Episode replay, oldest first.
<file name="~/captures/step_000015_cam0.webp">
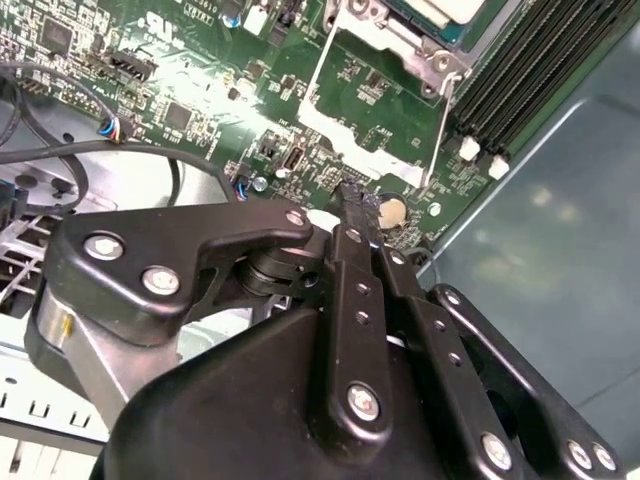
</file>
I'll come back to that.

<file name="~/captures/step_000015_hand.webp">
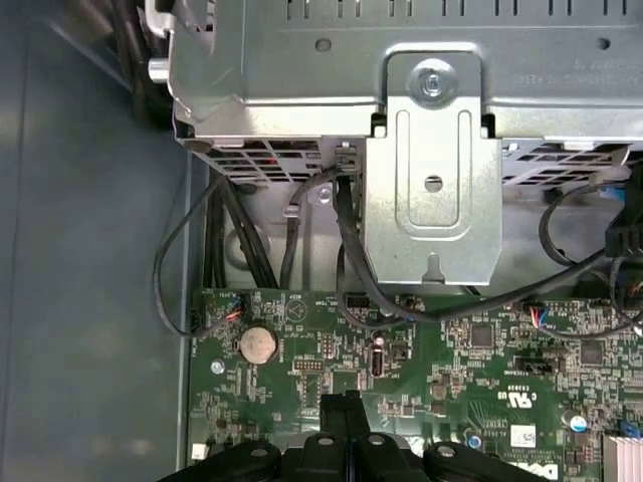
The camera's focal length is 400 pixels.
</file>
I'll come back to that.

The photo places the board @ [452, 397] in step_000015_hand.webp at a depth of 21.7 cm.
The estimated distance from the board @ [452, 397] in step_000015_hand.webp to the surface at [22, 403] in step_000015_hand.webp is 19.2 cm.
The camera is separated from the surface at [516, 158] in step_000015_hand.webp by 17.0 cm.
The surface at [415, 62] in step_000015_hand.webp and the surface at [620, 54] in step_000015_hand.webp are 7.1 cm apart.
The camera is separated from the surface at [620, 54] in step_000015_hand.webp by 13.9 cm.
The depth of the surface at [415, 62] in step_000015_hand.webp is 14.3 cm.
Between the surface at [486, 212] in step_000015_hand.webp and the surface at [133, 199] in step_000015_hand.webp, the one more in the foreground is the surface at [486, 212] in step_000015_hand.webp.
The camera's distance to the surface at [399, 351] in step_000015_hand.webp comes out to 21.7 cm.
